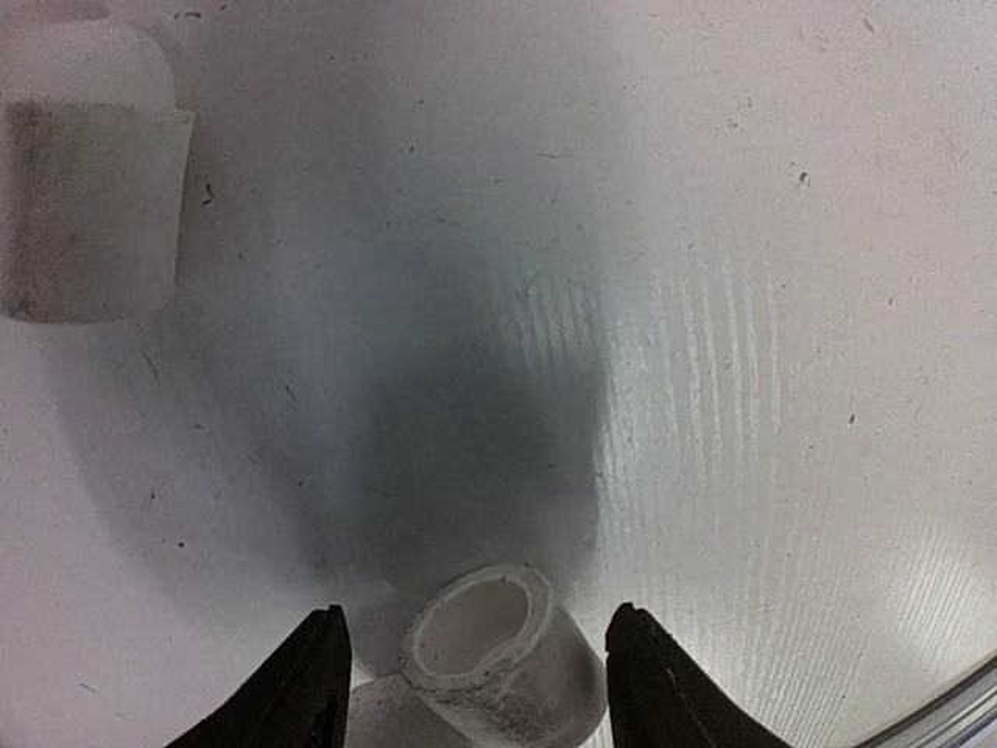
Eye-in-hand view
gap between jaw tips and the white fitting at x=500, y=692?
1.6 centimeters
